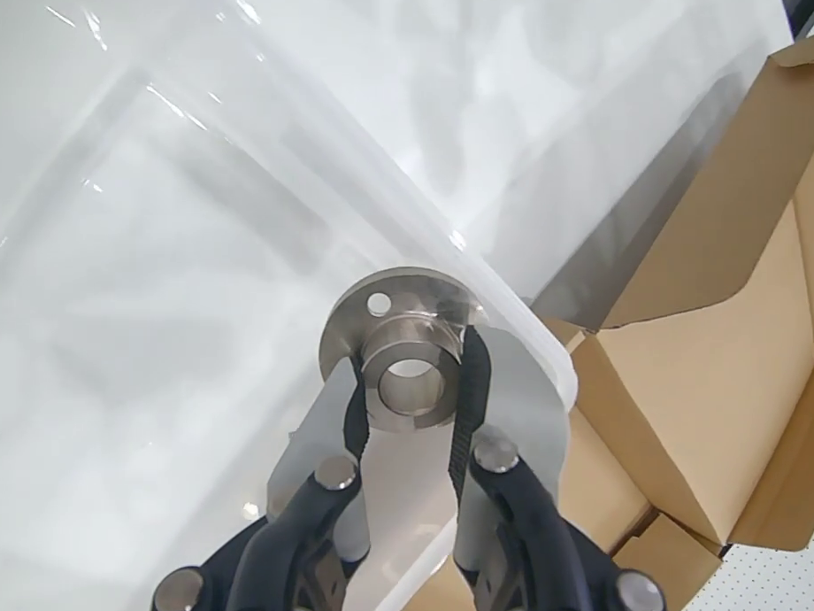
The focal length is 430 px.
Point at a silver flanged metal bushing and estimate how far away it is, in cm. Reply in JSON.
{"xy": [403, 321], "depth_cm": 12.2}
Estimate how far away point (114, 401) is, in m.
0.19
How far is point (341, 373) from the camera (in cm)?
11.2
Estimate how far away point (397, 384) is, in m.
0.13
